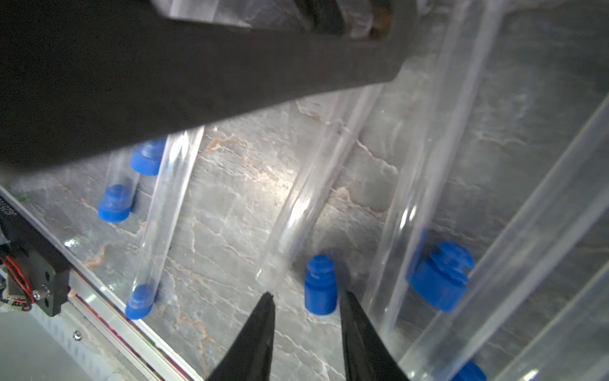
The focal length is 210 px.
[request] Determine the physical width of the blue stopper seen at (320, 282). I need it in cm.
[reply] Roughly 1.4 centimetres
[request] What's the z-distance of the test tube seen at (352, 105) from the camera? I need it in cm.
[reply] Roughly 8.4 centimetres
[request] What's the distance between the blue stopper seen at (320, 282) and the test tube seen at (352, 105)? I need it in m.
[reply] Roughly 0.070 metres
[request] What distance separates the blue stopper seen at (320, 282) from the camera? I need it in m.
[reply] Roughly 0.092 metres
